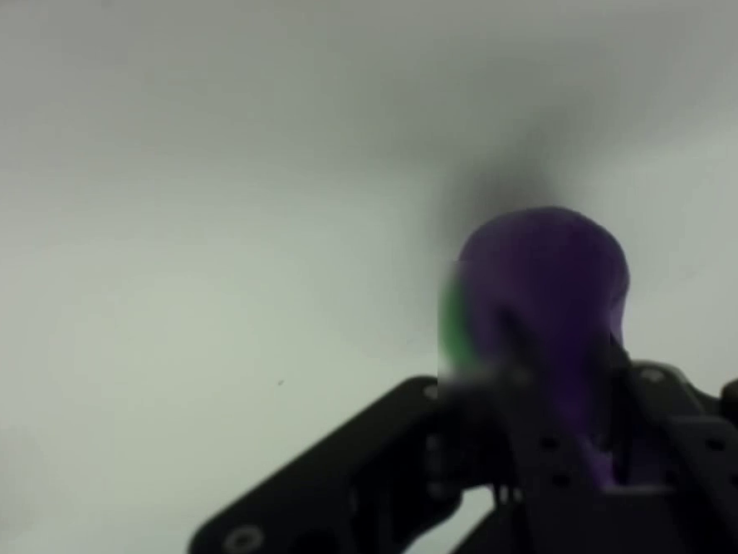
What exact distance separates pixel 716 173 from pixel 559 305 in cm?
9.7

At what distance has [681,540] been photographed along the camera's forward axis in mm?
82

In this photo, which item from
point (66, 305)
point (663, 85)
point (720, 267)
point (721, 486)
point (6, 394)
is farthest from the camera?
point (6, 394)

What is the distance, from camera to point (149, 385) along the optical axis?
0.257 m

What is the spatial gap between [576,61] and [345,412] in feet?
0.528

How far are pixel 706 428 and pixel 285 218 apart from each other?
156 mm

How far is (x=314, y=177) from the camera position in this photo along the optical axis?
0.212 meters

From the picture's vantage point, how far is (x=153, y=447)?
0.271 meters

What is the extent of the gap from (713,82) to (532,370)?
4.99 inches

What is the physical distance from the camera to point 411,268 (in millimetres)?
224

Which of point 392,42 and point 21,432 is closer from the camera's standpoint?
point 392,42

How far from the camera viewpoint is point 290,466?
0.337 ft

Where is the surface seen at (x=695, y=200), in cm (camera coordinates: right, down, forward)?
(11.5, -2.7, 20.4)

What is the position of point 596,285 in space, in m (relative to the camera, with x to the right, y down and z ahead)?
(0.060, 0.002, 0.155)

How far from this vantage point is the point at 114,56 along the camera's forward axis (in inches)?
7.90

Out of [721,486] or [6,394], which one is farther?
[6,394]

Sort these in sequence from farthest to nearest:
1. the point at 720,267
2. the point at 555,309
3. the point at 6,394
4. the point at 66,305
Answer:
the point at 6,394, the point at 66,305, the point at 720,267, the point at 555,309

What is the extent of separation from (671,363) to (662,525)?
0.169 meters

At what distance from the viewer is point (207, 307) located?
0.782ft

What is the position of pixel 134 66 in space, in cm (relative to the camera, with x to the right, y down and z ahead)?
(-7.3, -6.7, 20.1)

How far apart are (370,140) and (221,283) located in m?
0.078

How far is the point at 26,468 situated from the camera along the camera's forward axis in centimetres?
28.2
